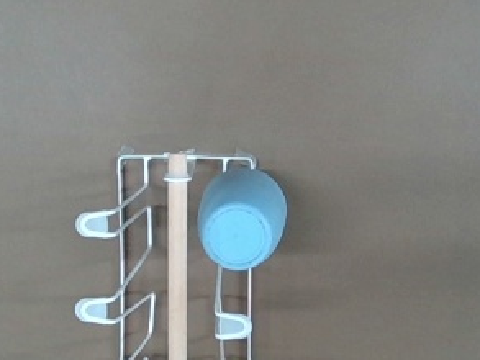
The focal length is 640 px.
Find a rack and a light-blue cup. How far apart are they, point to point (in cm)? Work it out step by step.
Rack: pixel (100, 308), depth ~ 49.0 cm
Light-blue cup: pixel (243, 213), depth ~ 47.5 cm
Difference in the image plane ~ 13.2 cm
Depth difference = 49.0 - 47.5 = 1.5 cm
Total distance = sqrt(difference in the image plane**2 + depth difference**2) = sqrt(13.2**2 + 1.5**2) = 13.3 cm
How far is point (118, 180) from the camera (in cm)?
63.1
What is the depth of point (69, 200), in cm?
63.4
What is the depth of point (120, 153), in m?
0.629
